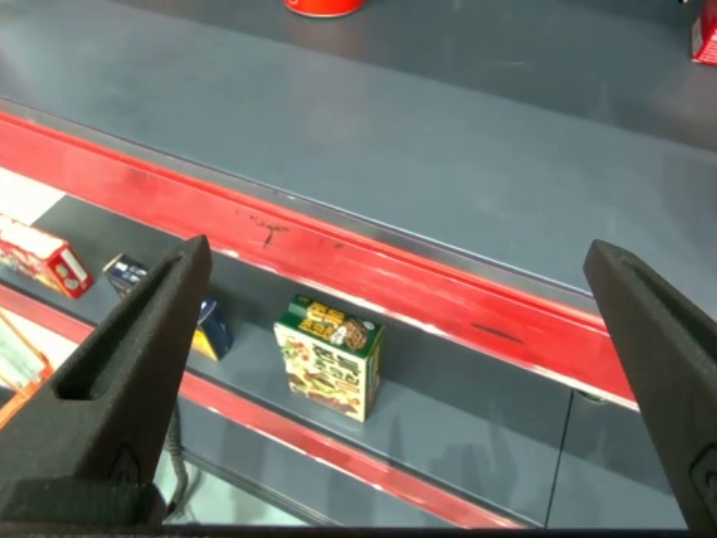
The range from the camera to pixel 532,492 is 0.573 m.
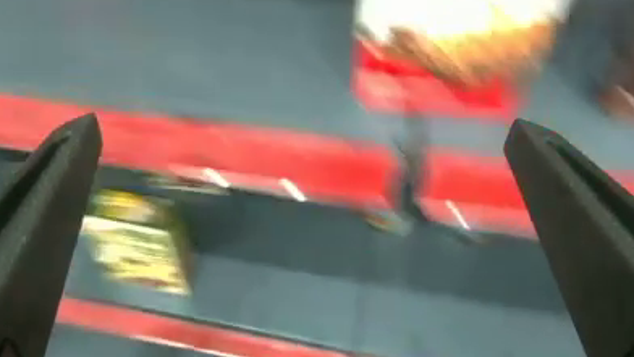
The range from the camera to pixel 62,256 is 0.097 m.
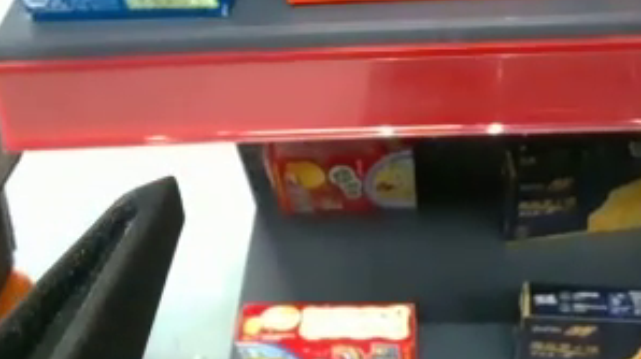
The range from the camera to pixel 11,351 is 0.095 m.
